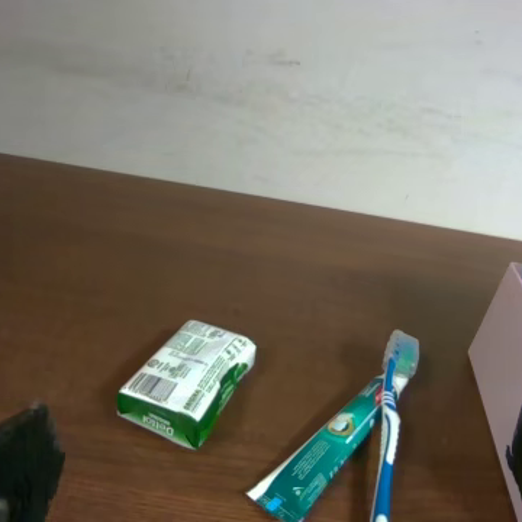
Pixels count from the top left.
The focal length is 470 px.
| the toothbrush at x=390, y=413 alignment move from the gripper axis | right 6.5 cm, down 14.6 cm |
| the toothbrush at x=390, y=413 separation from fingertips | 22.4 cm |
